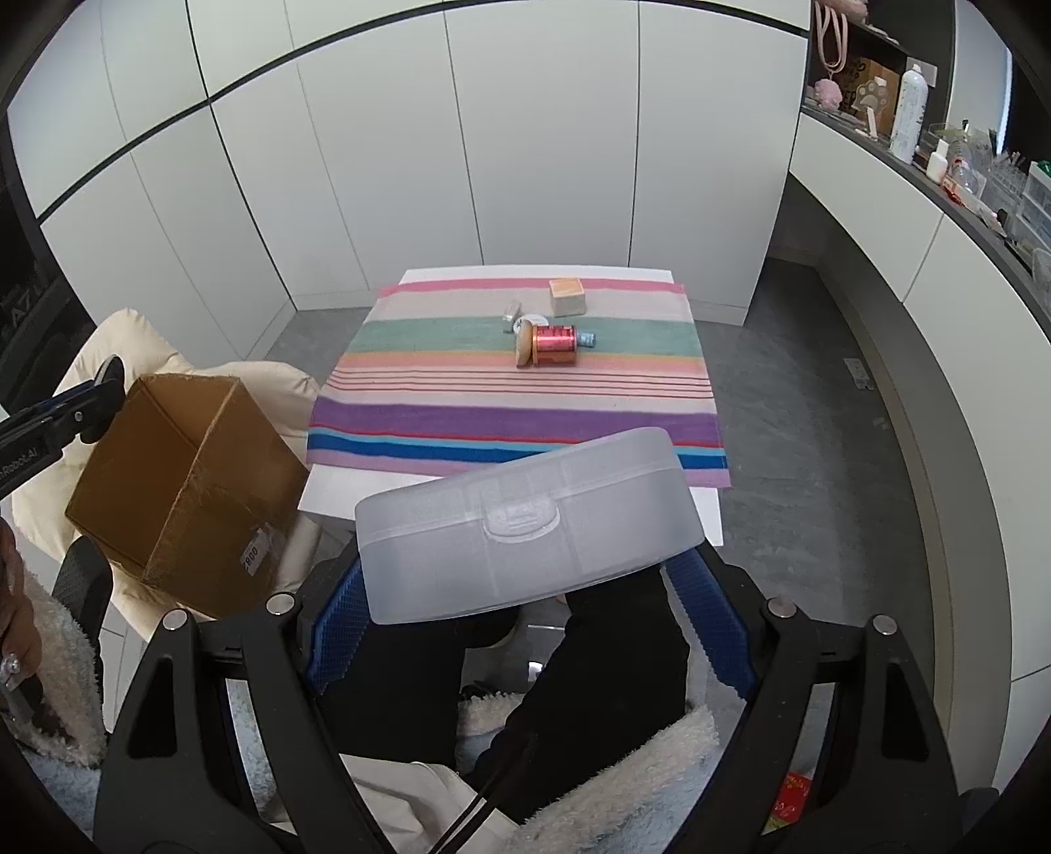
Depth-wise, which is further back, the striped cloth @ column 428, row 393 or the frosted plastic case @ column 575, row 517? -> striped cloth
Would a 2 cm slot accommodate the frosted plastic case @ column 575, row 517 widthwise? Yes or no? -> No
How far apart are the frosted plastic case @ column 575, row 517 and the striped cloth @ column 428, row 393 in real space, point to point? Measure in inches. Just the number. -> 20.6
